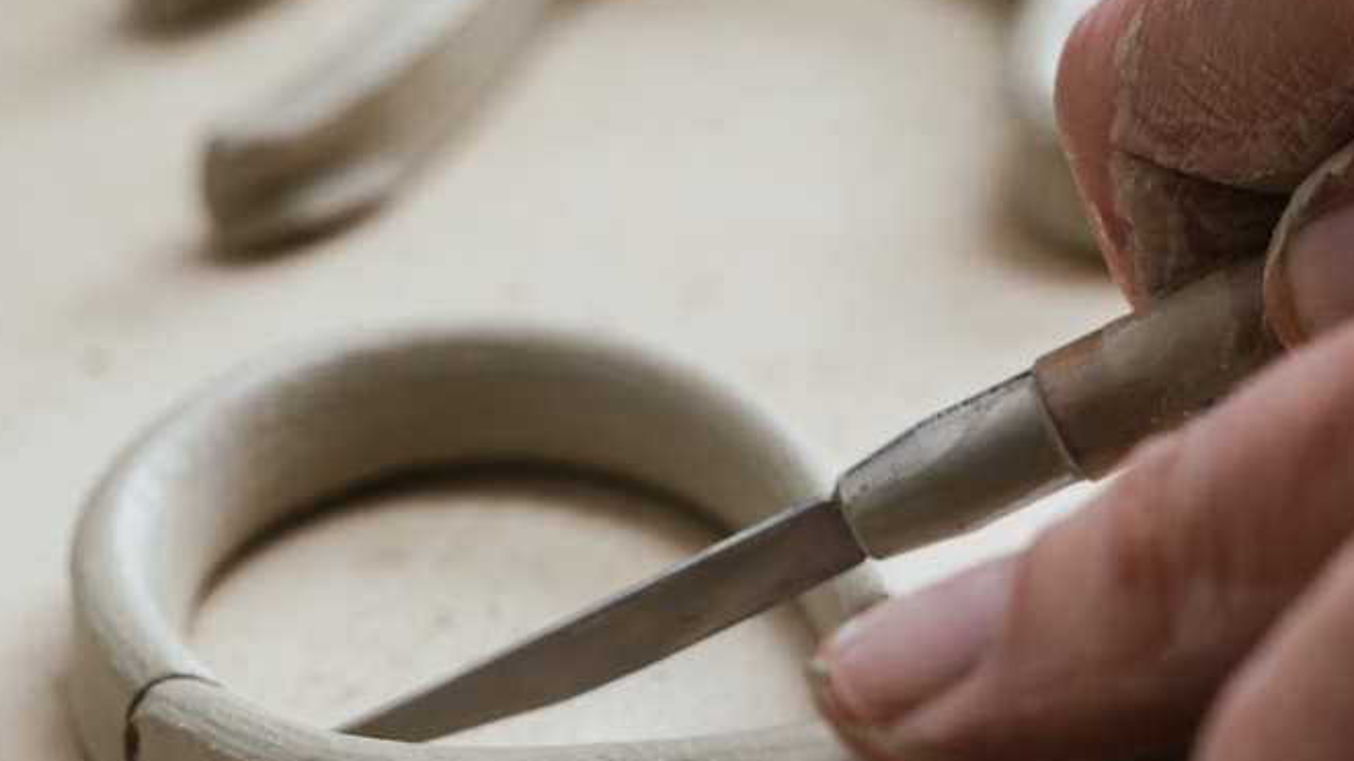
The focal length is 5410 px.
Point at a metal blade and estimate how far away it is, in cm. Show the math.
Position in the image: (628, 626)
Edge pixels: (341, 729), (848, 530)
Size in the image = sqrt((848 - 341)**2 + (729 - 530)**2) = 545 px
Actual size ~ 4.7 cm
Depth = focal length * actual size / size in the image = 5410 * 4.7 / 545 = 46.7 cm
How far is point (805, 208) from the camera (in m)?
0.577
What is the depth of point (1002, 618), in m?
0.422
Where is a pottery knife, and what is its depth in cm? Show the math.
Position in the image: (887, 503)
Edge pixels: (341, 729), (1262, 310)
Size in the image = sqrt((1262 - 341)**2 + (729 - 310)**2) = 1012 px
Actual size ~ 8.5 cm
Depth = focal length * actual size / size in the image = 5410 * 8.5 / 1012 = 45.4 cm
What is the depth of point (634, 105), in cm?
60.0
